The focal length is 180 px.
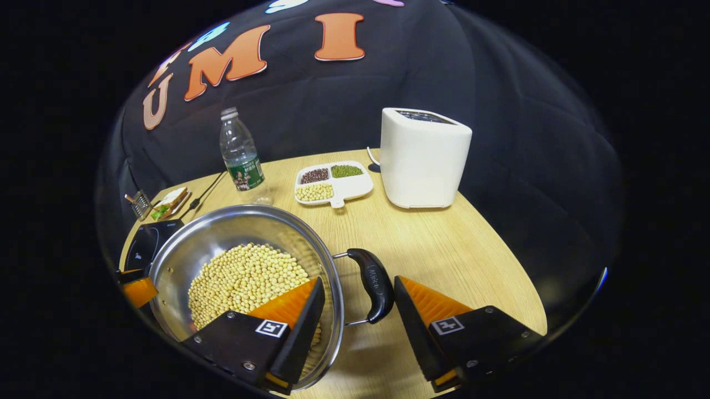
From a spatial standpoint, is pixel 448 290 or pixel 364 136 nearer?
pixel 448 290

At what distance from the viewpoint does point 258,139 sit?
515 mm

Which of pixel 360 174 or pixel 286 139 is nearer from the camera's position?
pixel 360 174

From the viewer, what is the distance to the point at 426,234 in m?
0.24

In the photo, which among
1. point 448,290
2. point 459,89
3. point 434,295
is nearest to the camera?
point 434,295

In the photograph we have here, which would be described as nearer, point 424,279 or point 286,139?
point 424,279

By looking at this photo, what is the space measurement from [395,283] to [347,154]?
0.45 meters

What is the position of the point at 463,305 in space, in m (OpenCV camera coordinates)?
(0.071, 0.075, 0.082)

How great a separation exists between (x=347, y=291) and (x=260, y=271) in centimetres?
11.4

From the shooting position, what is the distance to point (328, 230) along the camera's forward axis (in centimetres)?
26.4

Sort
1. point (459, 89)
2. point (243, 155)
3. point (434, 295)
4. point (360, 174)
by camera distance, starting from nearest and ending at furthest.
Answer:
point (434, 295)
point (243, 155)
point (360, 174)
point (459, 89)

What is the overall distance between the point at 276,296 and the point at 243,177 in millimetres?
215

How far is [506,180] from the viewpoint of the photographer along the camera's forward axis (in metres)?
0.47

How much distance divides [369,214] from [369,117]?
0.43 m

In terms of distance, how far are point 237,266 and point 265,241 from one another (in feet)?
0.20

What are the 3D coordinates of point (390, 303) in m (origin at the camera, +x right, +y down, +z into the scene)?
(0.026, 0.086, 0.114)

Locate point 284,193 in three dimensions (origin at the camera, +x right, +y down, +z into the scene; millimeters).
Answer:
(-149, -24, 353)

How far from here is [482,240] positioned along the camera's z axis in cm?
22.2

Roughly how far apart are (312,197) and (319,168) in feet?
0.46

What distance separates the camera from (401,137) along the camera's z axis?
0.22 m

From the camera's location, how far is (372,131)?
56.8cm

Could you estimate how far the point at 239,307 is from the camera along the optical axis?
0.14 m

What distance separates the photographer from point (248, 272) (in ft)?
0.61
